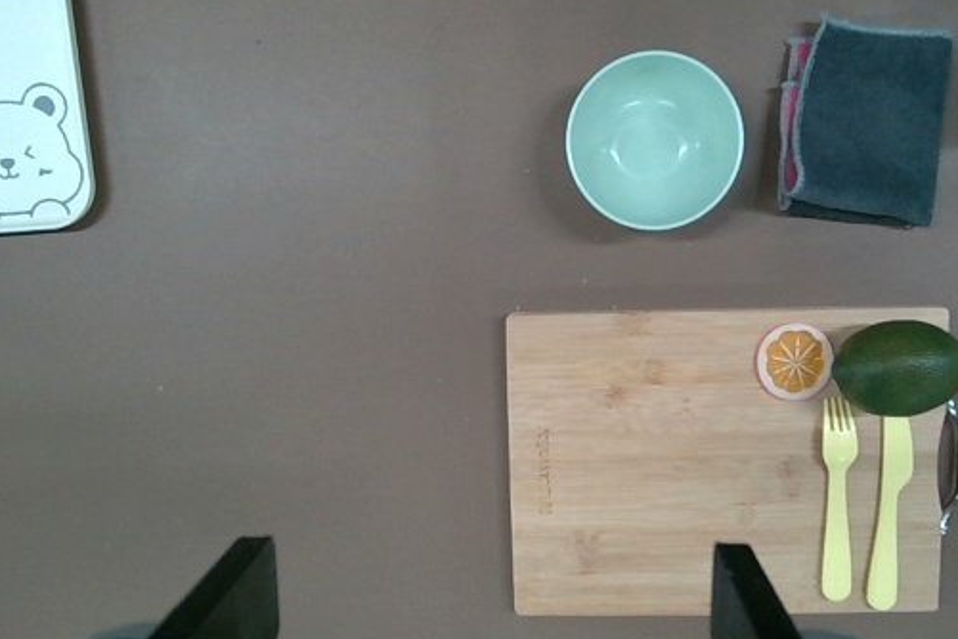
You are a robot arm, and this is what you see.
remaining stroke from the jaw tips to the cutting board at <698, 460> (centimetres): 38.5
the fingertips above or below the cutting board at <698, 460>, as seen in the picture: below
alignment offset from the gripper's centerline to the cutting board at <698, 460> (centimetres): right by 12.7; down by 11.4
